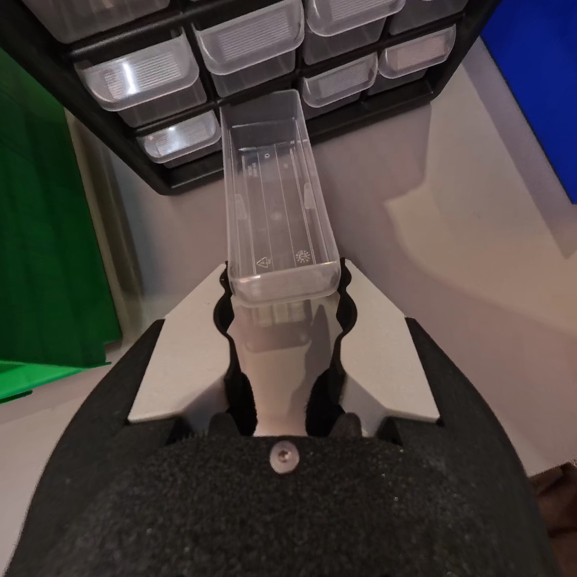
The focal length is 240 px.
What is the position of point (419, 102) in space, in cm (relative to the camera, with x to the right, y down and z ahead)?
(11.6, -16.4, 21.3)

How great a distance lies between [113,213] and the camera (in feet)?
0.718

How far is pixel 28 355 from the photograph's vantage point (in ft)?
0.398

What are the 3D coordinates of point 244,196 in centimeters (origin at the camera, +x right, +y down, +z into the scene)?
(-3.0, -6.4, 16.7)

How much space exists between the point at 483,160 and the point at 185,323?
0.284m

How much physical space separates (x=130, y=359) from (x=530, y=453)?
0.286 m

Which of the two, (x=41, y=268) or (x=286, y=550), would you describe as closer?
(x=286, y=550)

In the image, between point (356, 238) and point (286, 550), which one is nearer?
point (286, 550)

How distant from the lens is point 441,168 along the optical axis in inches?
8.68

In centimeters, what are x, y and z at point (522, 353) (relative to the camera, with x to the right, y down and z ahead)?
(19.3, 5.4, 20.0)

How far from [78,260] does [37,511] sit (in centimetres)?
18.7

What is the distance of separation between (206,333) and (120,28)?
14.4 cm

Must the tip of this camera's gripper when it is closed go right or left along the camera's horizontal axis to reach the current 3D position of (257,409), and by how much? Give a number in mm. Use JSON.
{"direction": "left", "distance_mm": 25}

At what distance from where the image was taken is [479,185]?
218 mm

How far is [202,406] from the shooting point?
0.064 m

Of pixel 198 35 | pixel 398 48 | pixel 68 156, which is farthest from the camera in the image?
pixel 68 156

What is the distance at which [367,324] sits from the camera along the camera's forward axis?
90 millimetres

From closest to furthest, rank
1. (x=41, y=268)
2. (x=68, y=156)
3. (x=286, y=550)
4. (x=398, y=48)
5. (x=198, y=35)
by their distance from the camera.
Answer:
(x=286, y=550) → (x=198, y=35) → (x=41, y=268) → (x=398, y=48) → (x=68, y=156)

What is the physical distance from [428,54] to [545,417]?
0.955 feet

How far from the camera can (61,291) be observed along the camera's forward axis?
155 mm

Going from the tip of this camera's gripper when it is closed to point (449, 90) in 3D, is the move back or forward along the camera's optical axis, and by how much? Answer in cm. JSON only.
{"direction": "forward", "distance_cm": 7.7}

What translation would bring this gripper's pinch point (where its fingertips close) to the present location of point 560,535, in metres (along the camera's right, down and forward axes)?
(0.237, 0.230, 0.059)

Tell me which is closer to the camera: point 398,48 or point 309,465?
point 309,465

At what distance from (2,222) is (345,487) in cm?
19.8

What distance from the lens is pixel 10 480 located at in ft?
0.633

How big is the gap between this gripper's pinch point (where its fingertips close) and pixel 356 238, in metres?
0.091

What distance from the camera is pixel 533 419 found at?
193 millimetres
